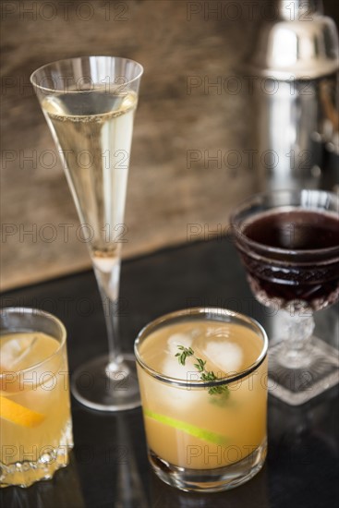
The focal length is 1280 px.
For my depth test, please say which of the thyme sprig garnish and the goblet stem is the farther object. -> the goblet stem
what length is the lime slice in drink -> 2.1 in
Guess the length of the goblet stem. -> 1.6 in
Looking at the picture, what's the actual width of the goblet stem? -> 0.8 in
